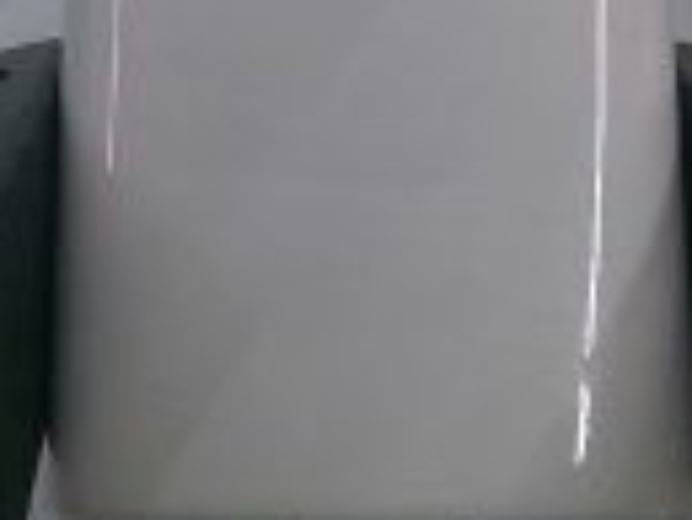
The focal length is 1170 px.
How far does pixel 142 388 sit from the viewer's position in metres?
0.076

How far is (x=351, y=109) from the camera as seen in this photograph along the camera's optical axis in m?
0.077

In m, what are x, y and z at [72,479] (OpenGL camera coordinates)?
(-0.018, -0.014, -0.078)

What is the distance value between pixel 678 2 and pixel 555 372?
10.4 cm

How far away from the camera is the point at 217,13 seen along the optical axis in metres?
0.077

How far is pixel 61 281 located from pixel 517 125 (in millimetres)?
32

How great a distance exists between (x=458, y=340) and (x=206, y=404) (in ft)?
0.054

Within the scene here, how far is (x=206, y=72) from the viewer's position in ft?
0.253

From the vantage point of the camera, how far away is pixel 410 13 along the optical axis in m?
0.078

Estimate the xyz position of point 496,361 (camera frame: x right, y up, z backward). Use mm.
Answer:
(9, -6, -76)

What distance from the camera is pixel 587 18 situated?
0.078 meters

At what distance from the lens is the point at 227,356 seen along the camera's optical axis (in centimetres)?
7.6

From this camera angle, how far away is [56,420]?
7.9 cm

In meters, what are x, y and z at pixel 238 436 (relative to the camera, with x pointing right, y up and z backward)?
(-0.007, -0.011, -0.076)

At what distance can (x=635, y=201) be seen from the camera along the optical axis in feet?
0.256
